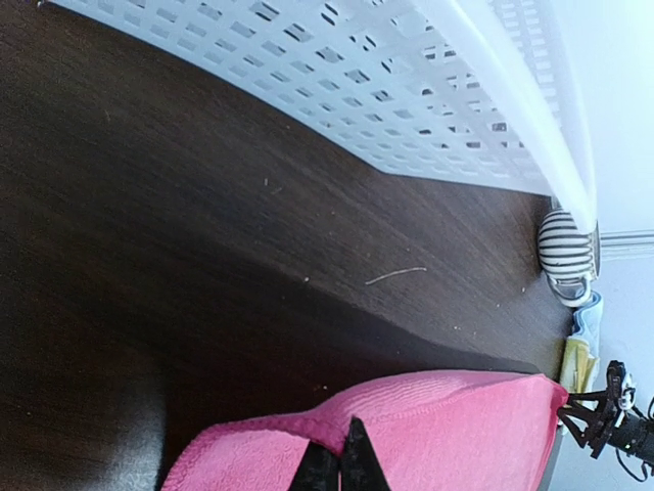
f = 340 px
1. Depth estimate for the surface at [99, 126], please. In cm, please. Digits only.
9.2
2. the surface at [230, 62] vs the surface at [546, 430], which is further away
surface at [546, 430]
3. Which one is more in the foreground, the surface at [301, 346] or the surface at [231, 64]?
surface at [231, 64]
4. So how far away from us is the surface at [406, 140] in this picture, in cm? Digits only.
12.6
5. Could you work out the distance between the surface at [231, 64] and the surface at [99, 126], in cm? Digits only.
5.2
6. Could you estimate how far the surface at [569, 221] is from the camera, in cm? Digits only.
34.3
7. If you measured straight from the surface at [301, 346] to the surface at [569, 221] with a ruler, what would you get, in cm? Digits only.
36.2
